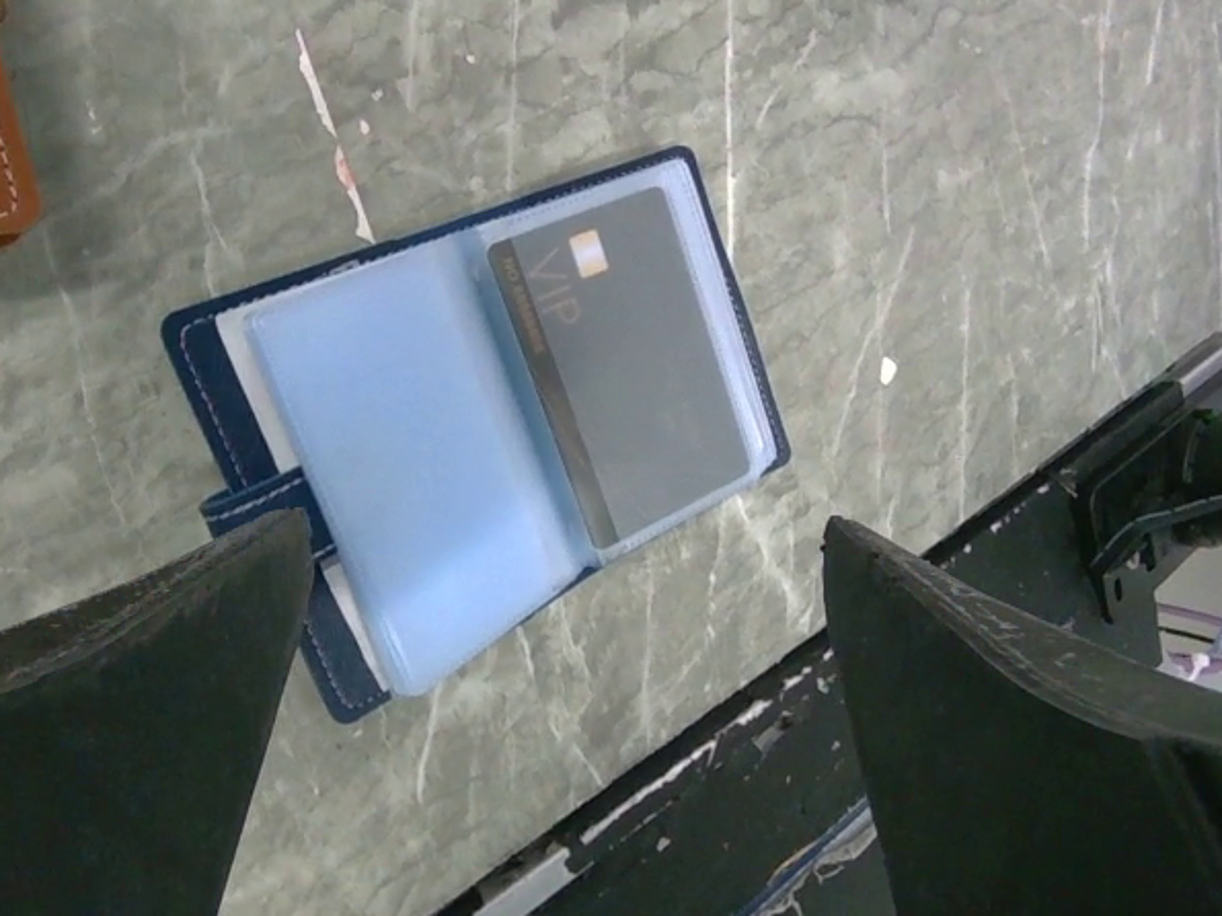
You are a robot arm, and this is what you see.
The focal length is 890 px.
Panning which way, right or left, would carry the card holder located at <411, 446> out of view before it ever reaches the centre?
A. left B. right
B
To slide the card holder located at <411, 446> toward the centre of the photo, which side of it should I push, left or right?
A. right B. left
B
